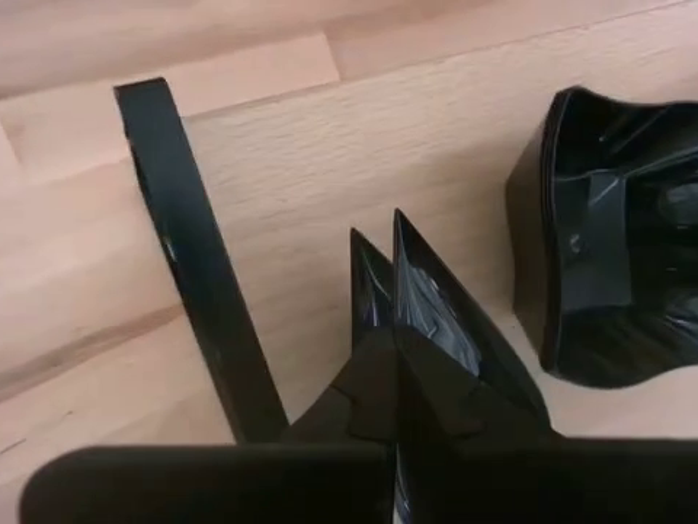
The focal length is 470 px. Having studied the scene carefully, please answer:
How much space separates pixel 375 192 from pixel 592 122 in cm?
7.0

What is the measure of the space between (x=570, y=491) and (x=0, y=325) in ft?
0.93

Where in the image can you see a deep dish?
(628, 239)

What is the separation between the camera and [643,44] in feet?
0.65

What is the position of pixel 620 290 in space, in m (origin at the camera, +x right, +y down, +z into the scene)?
(0.099, 0.010, 0.171)

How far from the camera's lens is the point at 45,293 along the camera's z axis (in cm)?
24.6

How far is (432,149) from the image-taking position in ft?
0.52

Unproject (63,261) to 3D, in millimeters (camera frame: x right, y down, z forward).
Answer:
(-152, 0, 249)

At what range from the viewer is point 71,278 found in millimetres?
251

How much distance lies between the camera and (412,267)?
118 mm

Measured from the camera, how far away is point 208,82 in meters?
0.28

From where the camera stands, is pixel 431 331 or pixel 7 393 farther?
pixel 7 393

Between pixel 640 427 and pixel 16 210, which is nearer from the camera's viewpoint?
pixel 640 427

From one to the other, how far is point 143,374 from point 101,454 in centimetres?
25.5

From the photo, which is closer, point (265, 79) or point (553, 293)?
point (553, 293)

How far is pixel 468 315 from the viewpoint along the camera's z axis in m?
0.12

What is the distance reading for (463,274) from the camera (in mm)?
162

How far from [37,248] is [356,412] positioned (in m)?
0.24
